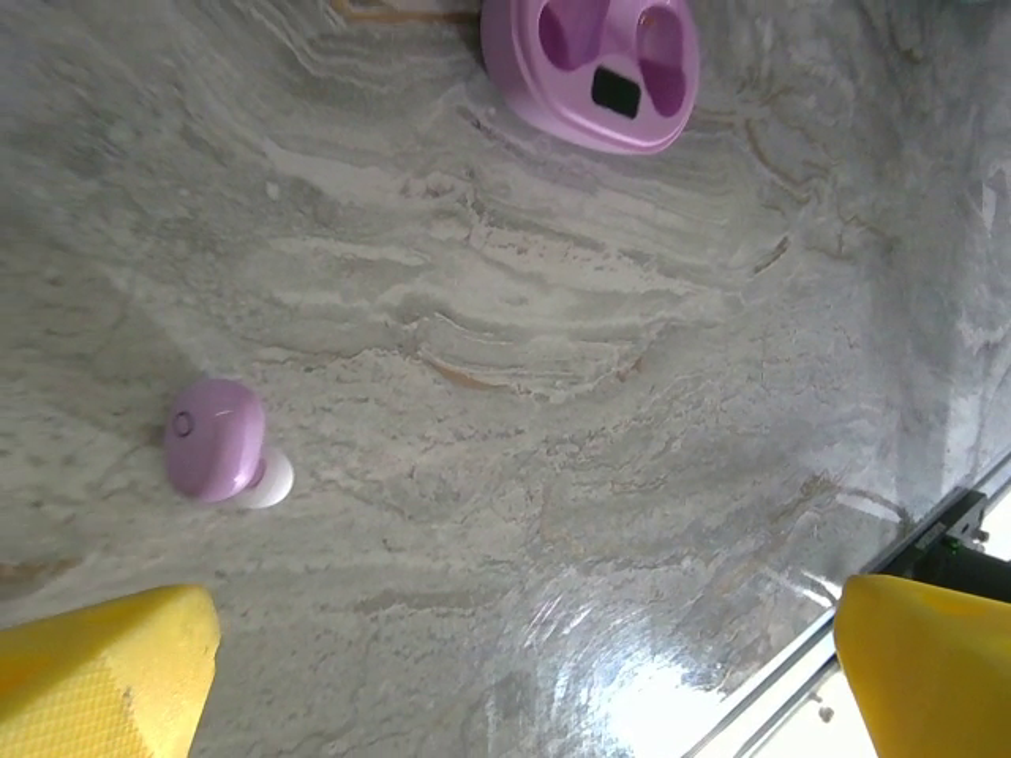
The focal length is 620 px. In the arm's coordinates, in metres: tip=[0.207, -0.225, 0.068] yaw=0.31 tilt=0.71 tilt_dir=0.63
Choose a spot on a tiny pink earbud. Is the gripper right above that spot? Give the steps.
Tiny pink earbud: at (218, 461)
Where the gripper would land: (355, 491)
Error right in the image ≈ -0.031 m
Error up in the image ≈ 0.018 m
Image right, in the arm's axes = (cos(yaw), sin(yaw)) = (cos(0.31), sin(0.31)) = (0.952, 0.305)
Image up, in the arm's axes = (-sin(yaw), cos(yaw)) = (-0.305, 0.952)
Move = error right × image right + error up × image up = -0.031 × (0.952, 0.305) + 0.018 × (-0.305, 0.952) = (-0.035, 0.008) m
Target = tip + move = (0.207, -0.225) + (-0.035, 0.008) = (0.172, -0.217) m
Distance to move = √((-0.035)² + 0.008²) = 0.036 m
Lined up (within 0.02 m)? 0.036 ≥ 0.02, so no
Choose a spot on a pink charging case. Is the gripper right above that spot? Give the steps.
Pink charging case: at (597, 71)
Where the gripper would land: (355, 491)
Error right in the image ≈ 0.051 m
Error up in the image ≈ 0.089 m
Image right, in the arm's axes = (cos(yaw), sin(yaw)) = (cos(0.31), sin(0.31)) = (0.952, 0.305)
Image up, in the arm's axes = (-sin(yaw), cos(yaw)) = (-0.305, 0.952)
Move = error right × image right + error up × image up = 0.051 × (0.952, 0.305) + 0.089 × (-0.305, 0.952) = (0.021, 0.100) m
Target = tip + move = (0.207, -0.225) + (0.021, 0.100) = (0.228, -0.125) m
Distance to move = √(0.021² + 0.100²) = 0.102 m
Lined up (within 0.02 m)? 0.102 ≥ 0.02, so no
